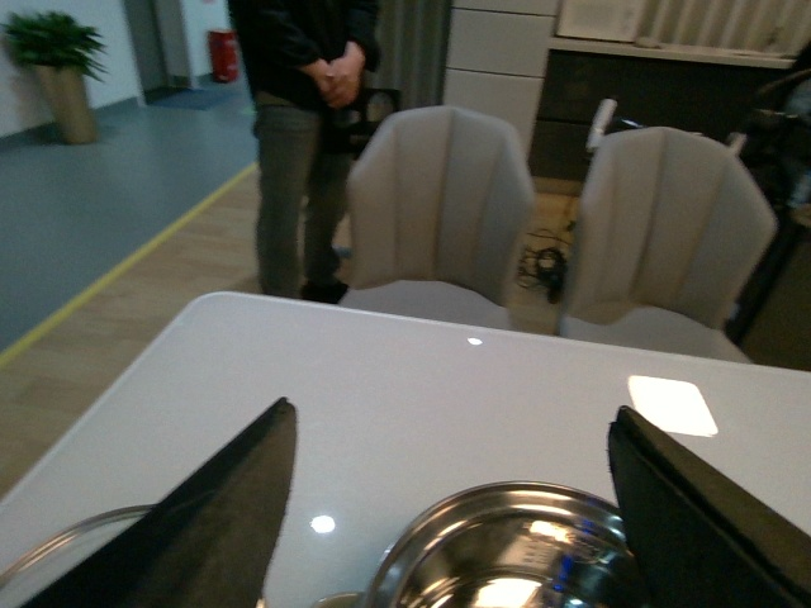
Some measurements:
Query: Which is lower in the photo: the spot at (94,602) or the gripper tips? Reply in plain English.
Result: The spot at (94,602) is lower in the photo.
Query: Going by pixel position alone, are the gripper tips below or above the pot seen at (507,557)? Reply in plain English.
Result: The gripper tips appear above the pot seen at (507,557) in the photo.
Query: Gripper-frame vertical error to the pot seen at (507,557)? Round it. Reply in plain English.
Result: For the arm to point straight at the pot seen at (507,557), its up/down shift in the gripper frame is 10 inches down.
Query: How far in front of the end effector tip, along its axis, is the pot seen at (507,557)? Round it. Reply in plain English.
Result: Along the gripper's pointing direction, the pot seen at (507,557) lies ahead of the fingertips by 6 inches.
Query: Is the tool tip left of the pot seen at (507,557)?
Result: yep
